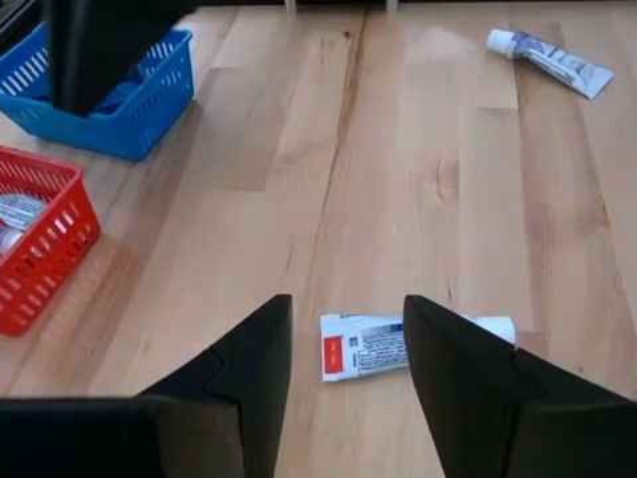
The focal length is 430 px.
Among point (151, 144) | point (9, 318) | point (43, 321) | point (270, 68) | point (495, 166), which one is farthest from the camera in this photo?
point (270, 68)

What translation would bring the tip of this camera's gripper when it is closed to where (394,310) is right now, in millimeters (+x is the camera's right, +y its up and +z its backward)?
(37, -22, -144)

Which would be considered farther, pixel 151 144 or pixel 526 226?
pixel 151 144

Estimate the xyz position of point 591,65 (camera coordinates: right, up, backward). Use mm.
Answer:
(223, 142, -353)

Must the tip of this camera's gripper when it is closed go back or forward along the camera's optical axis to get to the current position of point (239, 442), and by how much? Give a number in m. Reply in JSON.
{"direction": "back", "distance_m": 0.050}

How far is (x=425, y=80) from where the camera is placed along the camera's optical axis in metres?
0.375

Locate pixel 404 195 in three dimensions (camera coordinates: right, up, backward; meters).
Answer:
(0.060, 0.030, -0.303)

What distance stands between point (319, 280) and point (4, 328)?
190 mm

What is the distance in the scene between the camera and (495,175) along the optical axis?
305 mm

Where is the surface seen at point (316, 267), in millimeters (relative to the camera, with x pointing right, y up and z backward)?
(-1, -18, -276)

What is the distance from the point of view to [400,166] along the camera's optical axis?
319 mm

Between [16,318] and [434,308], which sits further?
[16,318]

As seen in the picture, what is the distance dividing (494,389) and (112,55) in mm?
219

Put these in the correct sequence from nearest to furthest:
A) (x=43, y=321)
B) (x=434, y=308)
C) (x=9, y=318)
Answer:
(x=434, y=308), (x=9, y=318), (x=43, y=321)

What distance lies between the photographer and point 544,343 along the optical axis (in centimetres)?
23.4

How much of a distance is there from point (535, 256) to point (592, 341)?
5.8 cm

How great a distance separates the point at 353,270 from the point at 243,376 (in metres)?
0.209

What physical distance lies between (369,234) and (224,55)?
0.262 meters

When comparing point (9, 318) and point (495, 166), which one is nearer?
point (9, 318)

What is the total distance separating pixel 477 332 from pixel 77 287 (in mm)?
279

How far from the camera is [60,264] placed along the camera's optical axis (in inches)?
10.85

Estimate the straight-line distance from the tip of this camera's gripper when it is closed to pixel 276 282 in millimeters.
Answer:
166

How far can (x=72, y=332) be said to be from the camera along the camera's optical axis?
264 mm

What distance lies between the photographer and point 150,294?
10.83 inches

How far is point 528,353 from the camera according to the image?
0.072 meters

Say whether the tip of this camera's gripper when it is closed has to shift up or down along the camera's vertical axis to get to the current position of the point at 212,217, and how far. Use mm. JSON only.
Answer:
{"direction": "up", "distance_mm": 36}

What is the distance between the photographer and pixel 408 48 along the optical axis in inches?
15.87
